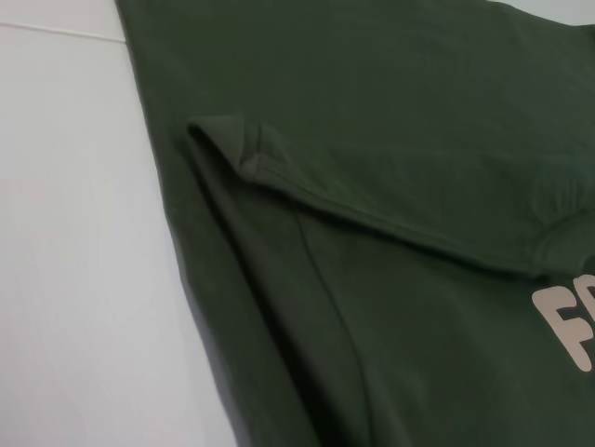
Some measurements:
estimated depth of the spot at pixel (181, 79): 0.294 metres
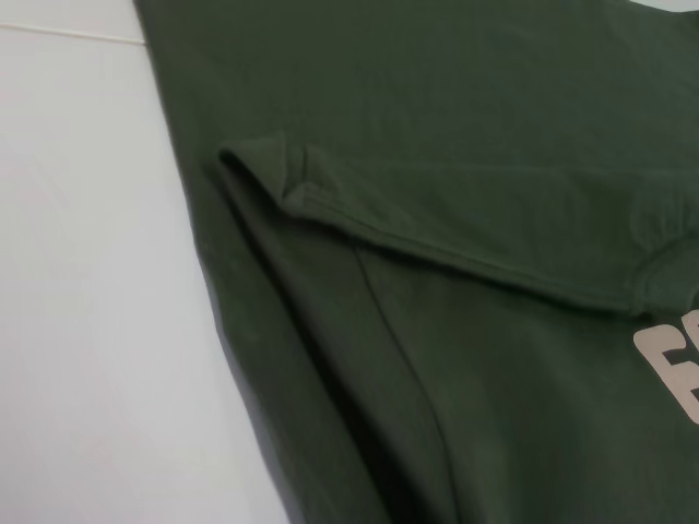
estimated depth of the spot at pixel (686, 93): 0.469 metres
